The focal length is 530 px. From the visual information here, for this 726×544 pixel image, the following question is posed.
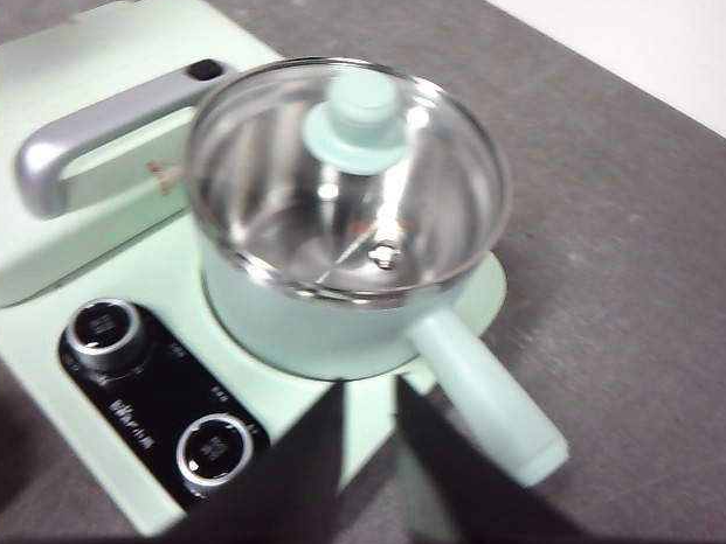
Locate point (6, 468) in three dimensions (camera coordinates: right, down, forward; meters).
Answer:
(-0.193, 0.107, 0.289)

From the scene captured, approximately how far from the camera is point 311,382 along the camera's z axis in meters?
0.28

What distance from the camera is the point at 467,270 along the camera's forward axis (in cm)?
23.2

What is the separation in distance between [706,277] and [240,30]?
1.417 feet

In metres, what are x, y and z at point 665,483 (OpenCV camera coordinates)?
(0.195, 0.137, 0.340)

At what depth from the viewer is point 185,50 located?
0.38 metres

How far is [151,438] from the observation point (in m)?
0.25

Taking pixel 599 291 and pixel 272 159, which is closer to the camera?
pixel 272 159

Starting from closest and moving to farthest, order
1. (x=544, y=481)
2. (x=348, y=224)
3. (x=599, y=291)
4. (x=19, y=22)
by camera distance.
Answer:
1. (x=348, y=224)
2. (x=544, y=481)
3. (x=599, y=291)
4. (x=19, y=22)

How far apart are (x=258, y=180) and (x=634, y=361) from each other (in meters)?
0.30

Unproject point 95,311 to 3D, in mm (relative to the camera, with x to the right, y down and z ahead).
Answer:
(-134, 20, 267)

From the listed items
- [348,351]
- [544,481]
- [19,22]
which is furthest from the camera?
[19,22]

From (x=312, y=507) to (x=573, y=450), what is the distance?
30.9 centimetres

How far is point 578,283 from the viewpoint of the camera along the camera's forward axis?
0.42 meters

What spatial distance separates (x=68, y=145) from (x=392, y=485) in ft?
0.84

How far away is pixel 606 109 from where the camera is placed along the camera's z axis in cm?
57.0

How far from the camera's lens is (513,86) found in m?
0.57

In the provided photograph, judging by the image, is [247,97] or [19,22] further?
[19,22]

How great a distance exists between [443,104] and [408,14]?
393 millimetres

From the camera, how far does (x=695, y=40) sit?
1.782 feet

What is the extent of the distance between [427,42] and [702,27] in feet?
0.92

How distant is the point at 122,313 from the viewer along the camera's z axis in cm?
26.9

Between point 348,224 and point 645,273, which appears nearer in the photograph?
point 348,224
